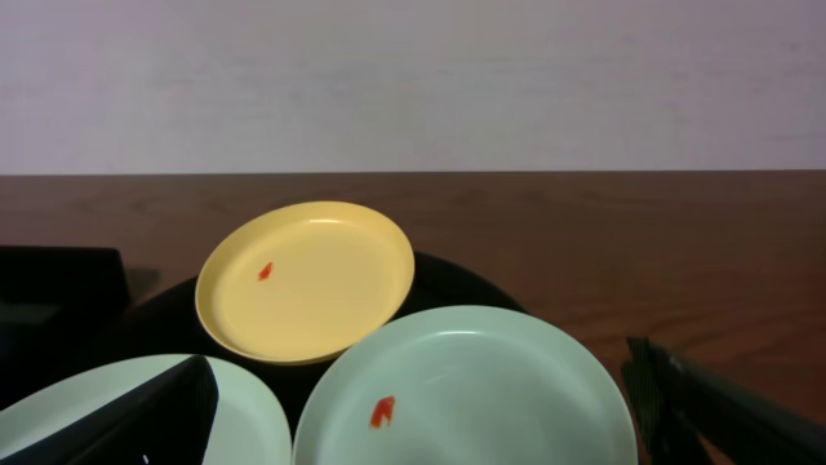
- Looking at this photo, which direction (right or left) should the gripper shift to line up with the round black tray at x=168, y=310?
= left
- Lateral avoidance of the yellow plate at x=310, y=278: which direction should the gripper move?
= right
